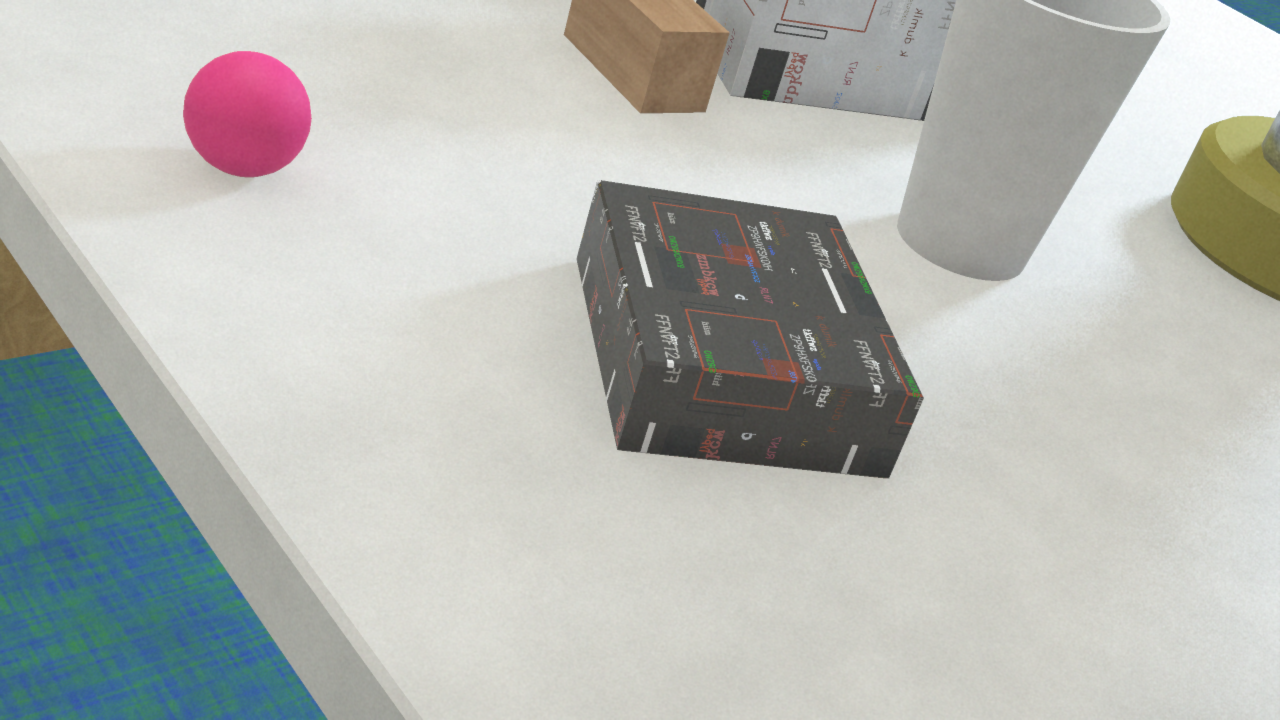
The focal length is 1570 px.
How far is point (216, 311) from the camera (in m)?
0.408
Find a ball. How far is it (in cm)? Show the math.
Position in the image: (247, 114)
Opposite edges: (183, 114), (310, 114)
Span in the image = 310 - 183 = 127 px
Physical span ≈ 3.5 cm
Depth = focal length × physical span / span in the image = 1570 × 3.5 / 127 = 43.3 cm
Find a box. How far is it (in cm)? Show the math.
Position in the image: (740, 334)
Opposite edges: (588, 313), (898, 345)
Span in the image = √((898 - 588)² + (345 - 313)²) = 312 px
Physical span ≈ 8.6 cm
Depth = focal length × physical span / span in the image = 1570 × 8.6 / 312 = 43.3 cm
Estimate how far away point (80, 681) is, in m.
1.102
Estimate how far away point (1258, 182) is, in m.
0.571
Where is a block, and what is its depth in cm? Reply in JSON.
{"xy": [651, 50], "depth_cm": 56.1}
